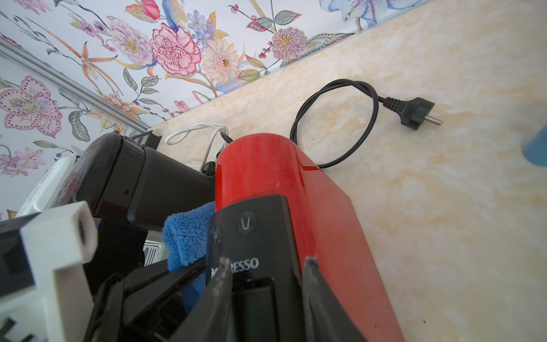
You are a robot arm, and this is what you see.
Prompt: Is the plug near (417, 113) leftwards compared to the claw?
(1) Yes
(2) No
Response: 2

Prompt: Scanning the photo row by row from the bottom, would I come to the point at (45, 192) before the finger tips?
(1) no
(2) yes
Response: 1

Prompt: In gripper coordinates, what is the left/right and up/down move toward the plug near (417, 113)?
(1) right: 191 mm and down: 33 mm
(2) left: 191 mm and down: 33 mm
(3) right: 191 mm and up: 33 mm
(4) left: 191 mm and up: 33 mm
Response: 3

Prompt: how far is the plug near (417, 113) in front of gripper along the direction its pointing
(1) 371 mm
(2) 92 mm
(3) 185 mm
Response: 3

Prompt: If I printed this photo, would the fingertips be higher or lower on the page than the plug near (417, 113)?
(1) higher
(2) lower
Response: 2

